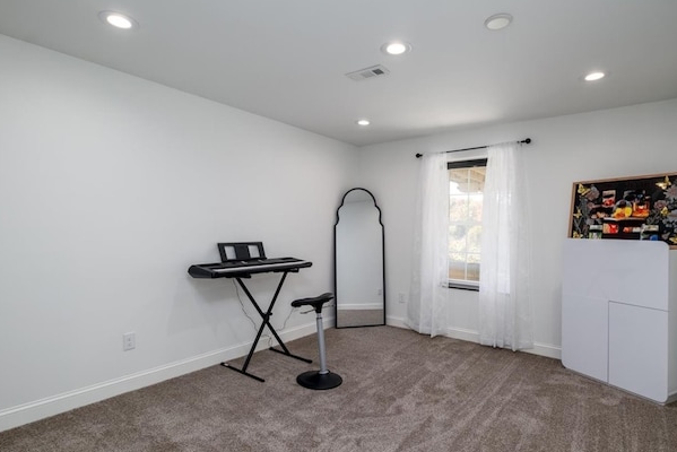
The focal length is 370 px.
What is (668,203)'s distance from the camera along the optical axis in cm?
289

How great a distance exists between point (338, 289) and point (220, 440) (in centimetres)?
266

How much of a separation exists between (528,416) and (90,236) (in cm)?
326

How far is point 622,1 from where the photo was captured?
1802 millimetres

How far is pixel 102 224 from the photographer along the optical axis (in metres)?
2.72

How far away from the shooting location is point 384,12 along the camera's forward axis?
76.6 inches

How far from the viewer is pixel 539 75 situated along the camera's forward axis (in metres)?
2.68

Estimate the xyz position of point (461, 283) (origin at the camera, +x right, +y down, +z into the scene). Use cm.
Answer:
(145, 67, 432)

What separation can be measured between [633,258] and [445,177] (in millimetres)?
2014

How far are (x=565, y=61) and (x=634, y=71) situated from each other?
592 mm

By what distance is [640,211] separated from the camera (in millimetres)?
3029

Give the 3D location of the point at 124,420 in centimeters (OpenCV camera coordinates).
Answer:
(-138, 127, 244)

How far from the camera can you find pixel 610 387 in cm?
291

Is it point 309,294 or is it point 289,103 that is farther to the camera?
point 309,294

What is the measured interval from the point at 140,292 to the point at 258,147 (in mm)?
1750

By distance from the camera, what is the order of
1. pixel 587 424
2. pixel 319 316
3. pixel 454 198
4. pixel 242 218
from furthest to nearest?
pixel 454 198, pixel 242 218, pixel 319 316, pixel 587 424

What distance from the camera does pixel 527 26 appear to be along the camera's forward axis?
2.04 metres

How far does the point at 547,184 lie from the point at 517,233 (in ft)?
1.85

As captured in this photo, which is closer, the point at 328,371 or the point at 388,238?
the point at 328,371

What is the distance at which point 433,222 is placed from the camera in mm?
4358

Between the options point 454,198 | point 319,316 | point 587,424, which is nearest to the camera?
point 587,424

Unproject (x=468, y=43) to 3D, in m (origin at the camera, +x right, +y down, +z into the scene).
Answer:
(0.79, -1.10, 2.24)

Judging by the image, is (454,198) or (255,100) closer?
(255,100)
